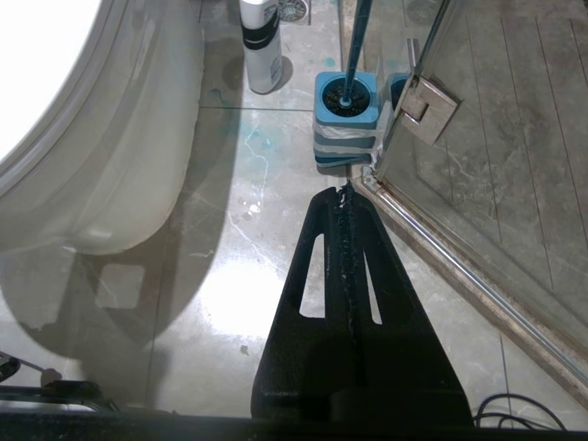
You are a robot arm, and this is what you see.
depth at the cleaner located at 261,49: 0.721 m
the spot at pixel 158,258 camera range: 0.711 m
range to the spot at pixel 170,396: 0.628 m
